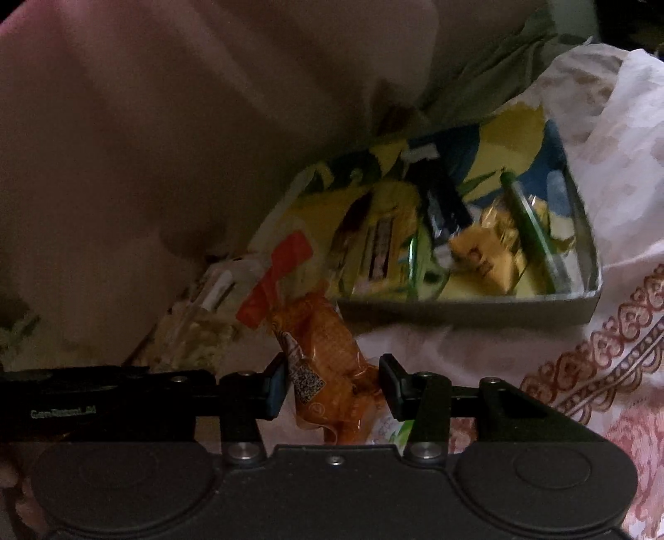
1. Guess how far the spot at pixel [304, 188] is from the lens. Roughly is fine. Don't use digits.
forty-five centimetres
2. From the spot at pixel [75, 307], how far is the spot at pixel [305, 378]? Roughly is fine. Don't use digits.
forty-one centimetres
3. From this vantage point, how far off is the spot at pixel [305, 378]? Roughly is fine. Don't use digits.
twelve centimetres
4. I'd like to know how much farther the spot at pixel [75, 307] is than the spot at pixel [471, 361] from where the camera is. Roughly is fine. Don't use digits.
fourteen centimetres
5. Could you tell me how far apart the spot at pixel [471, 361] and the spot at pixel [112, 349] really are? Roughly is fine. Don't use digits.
thirty-seven centimetres
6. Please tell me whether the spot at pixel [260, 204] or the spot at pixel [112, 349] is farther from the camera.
the spot at pixel [260, 204]
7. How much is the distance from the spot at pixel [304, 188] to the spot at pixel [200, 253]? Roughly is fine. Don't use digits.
eighteen centimetres
